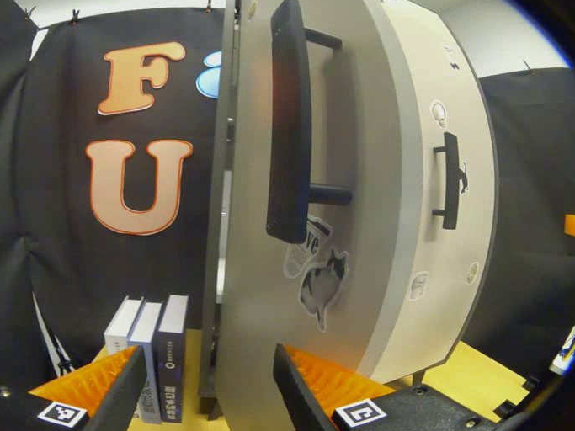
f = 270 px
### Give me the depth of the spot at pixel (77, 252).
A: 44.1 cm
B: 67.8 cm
B

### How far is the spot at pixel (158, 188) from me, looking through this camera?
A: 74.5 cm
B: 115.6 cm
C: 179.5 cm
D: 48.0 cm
A

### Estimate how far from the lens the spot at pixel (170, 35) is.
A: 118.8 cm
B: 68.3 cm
B

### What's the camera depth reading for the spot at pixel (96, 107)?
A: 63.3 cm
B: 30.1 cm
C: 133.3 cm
A

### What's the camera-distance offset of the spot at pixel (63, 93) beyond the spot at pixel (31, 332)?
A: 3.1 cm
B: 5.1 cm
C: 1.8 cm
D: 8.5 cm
D

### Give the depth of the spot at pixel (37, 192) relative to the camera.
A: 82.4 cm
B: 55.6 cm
B

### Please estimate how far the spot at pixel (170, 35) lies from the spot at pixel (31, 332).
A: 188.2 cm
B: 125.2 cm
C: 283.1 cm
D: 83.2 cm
B

